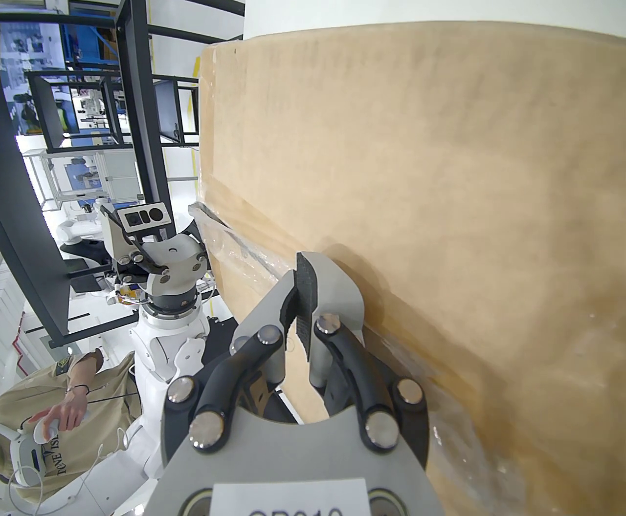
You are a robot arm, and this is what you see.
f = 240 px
farthest of the surface at (x=259, y=69) and the cardboard at pixel (x=440, y=171): The surface at (x=259, y=69).
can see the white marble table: 0.
